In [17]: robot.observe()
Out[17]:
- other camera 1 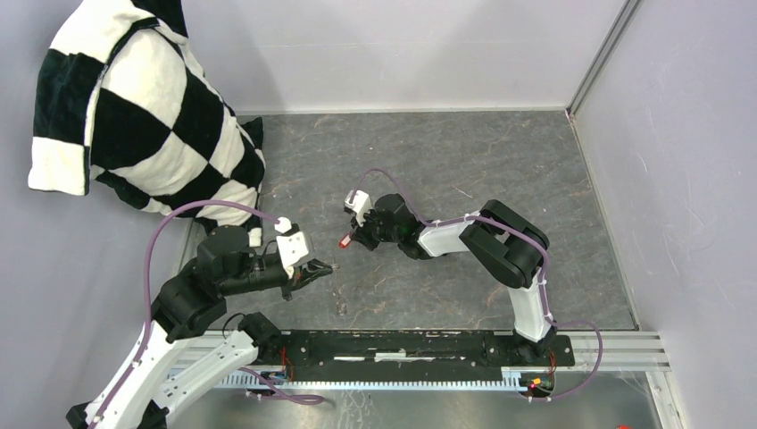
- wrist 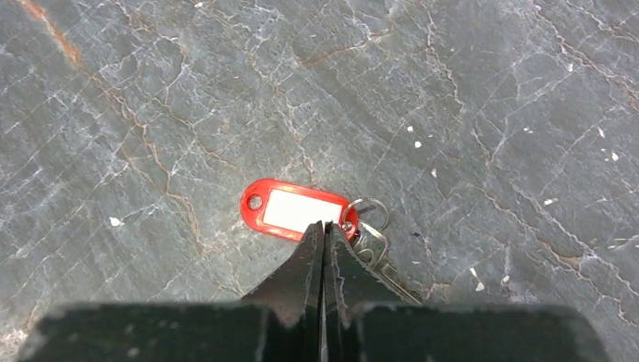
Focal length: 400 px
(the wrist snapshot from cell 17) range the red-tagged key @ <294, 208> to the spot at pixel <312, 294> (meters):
0.080
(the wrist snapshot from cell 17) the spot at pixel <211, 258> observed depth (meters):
0.163
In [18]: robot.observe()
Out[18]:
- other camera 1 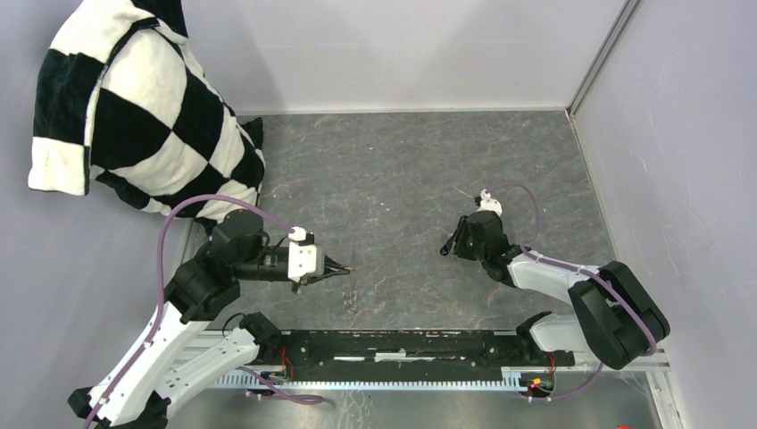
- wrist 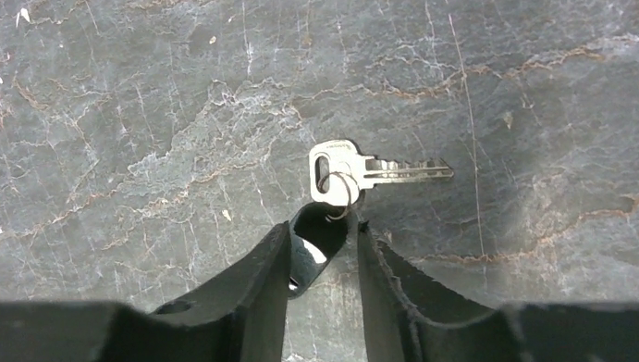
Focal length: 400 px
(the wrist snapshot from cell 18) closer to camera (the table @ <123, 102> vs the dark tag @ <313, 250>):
dark tag
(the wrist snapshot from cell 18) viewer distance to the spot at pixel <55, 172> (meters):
0.219
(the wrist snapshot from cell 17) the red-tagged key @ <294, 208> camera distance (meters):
0.161
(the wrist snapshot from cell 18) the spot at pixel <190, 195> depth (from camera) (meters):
0.184
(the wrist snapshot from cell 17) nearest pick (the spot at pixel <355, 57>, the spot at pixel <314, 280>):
spot at pixel <314, 280>
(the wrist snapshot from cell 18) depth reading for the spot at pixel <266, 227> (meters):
0.169
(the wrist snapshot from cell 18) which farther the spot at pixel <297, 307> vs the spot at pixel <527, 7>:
spot at pixel <297, 307>
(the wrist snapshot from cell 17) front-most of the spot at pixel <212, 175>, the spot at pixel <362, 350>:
spot at pixel <362, 350>
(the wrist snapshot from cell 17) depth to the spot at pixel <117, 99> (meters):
0.184
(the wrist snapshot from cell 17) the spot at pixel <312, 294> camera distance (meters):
0.082
